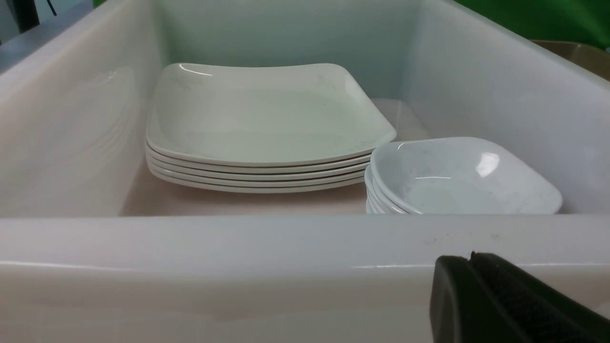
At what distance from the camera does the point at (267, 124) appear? 48.3cm
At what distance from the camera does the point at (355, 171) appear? 38.2cm
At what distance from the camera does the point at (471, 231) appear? 15.5cm
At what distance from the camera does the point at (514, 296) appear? 9.6cm
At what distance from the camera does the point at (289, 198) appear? 39.8cm
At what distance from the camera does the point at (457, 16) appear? 48.6cm
